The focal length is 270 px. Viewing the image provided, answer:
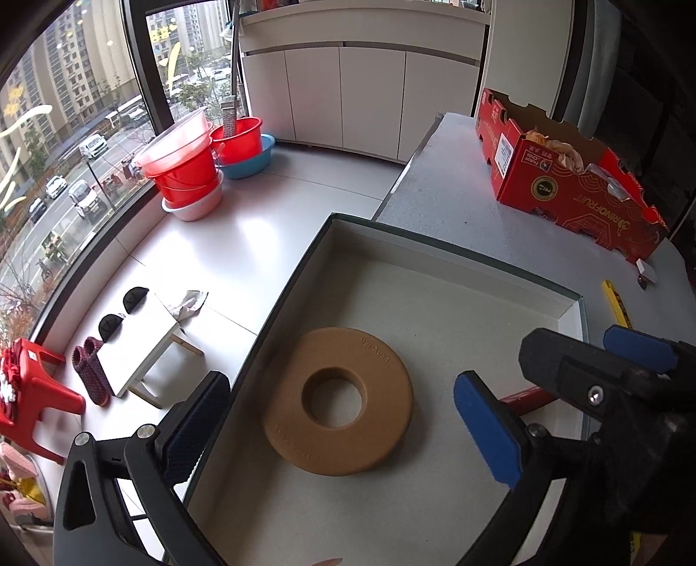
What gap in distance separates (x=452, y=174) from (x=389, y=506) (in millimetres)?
331

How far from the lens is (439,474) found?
4.75 inches

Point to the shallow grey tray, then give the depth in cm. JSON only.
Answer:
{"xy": [456, 252], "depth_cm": 17.0}

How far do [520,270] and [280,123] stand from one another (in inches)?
58.53

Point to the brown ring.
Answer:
(338, 400)

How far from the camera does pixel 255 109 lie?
119.5cm

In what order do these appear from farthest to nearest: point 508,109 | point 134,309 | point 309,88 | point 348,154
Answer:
point 348,154 → point 309,88 → point 134,309 → point 508,109

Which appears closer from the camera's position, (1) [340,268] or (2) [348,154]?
(1) [340,268]

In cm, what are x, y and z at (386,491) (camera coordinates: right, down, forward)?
(2.5, 10.7, 11.7)

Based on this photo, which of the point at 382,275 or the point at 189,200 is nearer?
the point at 382,275

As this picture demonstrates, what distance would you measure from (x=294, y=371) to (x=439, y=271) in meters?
0.124

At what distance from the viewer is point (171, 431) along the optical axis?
6.3 cm

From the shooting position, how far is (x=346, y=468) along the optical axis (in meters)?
0.112

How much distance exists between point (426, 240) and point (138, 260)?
4.216 feet

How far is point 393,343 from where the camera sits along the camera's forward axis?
6.55 inches

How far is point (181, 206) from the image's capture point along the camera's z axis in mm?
982

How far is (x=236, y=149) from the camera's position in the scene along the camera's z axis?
1.077m

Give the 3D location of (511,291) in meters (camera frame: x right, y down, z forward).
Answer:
(0.128, -0.004, 0.173)

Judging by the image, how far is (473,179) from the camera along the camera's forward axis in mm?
277
